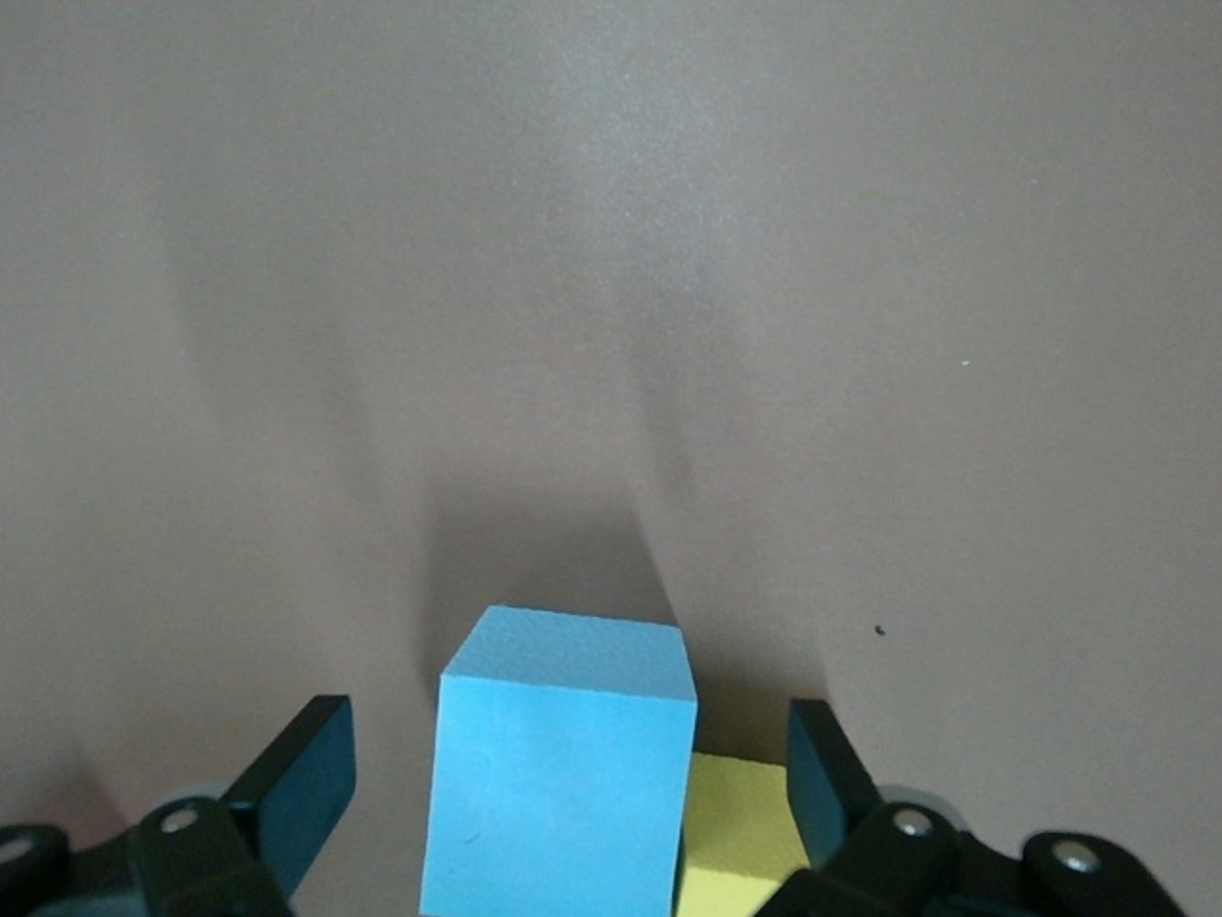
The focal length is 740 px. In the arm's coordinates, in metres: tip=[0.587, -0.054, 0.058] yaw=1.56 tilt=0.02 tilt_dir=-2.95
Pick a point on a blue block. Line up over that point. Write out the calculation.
Blue block: pixel (564, 765)
Going straight down, the gripper lands at: (571, 740)
Gap right in the image ≈ -0.002 m
Gap up in the image ≈ -0.006 m
Image right, in the arm's axes = (cos(yaw), sin(yaw)) = (cos(1.56), sin(1.56)) = (0.011, 1.000)
Image up, in the arm's axes = (-sin(yaw), cos(yaw)) = (-1.000, 0.011)
Move = gap right × image right + gap up × image up = -0.002 × (0.011, 1.000) + (-0.006) × (-1.000, 0.011) = (0.006, -0.002) m
Target = tip + move = (0.587, -0.054) + (0.006, -0.002) = (0.593, -0.056) m
Distance to move = √(0.006² + (-0.002)²) = 0.006 m
Lined up before the move (within 0.02 m)? 0.006 < 0.02, so yes
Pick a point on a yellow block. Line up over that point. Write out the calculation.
Yellow block: pixel (737, 851)
Going straight down, the gripper lands at: (571, 740)
Gap right in the image ≈ 0.040 m
Gap up in the image ≈ -0.038 m
Image right, in the arm's axes = (cos(yaw), sin(yaw)) = (cos(1.56), sin(1.56)) = (0.011, 1.000)
Image up, in the arm's axes = (-sin(yaw), cos(yaw)) = (-1.000, 0.011)
Move = gap right × image right + gap up × image up = 0.040 × (0.011, 1.000) + (-0.038) × (-1.000, 0.011) = (0.038, 0.040) m
Target = tip + move = (0.587, -0.054) + (0.038, 0.040) = (0.625, -0.014) m
Distance to move = √(0.038² + 0.040²) = 0.055 m
Lined up before the move (within 0.02 m)? 0.055 ≥ 0.02, so no
